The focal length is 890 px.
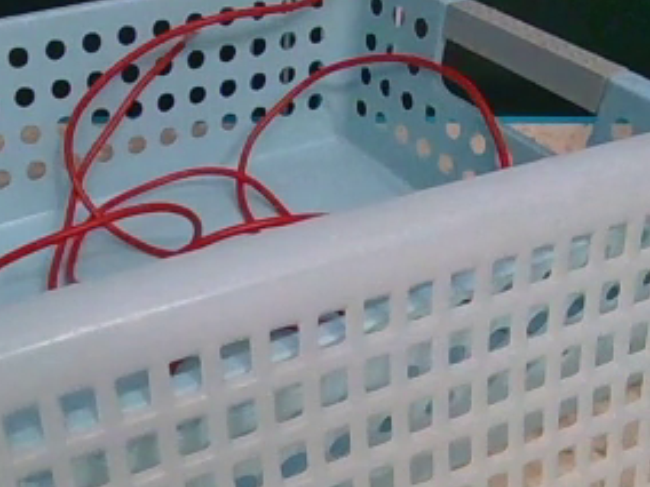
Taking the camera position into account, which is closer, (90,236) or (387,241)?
(387,241)

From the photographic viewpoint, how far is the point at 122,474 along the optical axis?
15.2 cm

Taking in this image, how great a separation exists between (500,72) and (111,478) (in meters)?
0.374

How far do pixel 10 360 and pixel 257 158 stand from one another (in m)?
0.286

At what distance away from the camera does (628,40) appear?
18.97 inches

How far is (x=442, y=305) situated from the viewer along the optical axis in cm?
17.5

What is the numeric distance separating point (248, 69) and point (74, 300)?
0.887ft

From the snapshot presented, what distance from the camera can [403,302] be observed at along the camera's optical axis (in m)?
0.170

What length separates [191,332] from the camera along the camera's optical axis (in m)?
0.148

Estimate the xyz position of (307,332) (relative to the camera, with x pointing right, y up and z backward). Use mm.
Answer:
(-3, -16, -161)

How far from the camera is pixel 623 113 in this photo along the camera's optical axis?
290 millimetres

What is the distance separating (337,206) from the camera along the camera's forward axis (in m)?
0.383

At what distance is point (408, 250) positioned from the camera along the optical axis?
0.547 feet

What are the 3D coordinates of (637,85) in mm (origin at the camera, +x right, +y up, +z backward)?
(94, 48, -287)

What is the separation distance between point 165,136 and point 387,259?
0.809 feet

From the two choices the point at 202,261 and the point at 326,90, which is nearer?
the point at 202,261

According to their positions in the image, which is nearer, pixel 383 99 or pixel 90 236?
pixel 90 236
